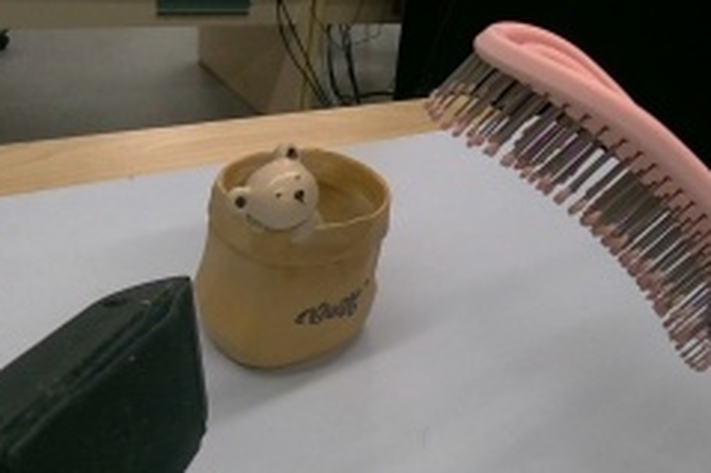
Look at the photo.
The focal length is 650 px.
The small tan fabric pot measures 7.5 cm across.
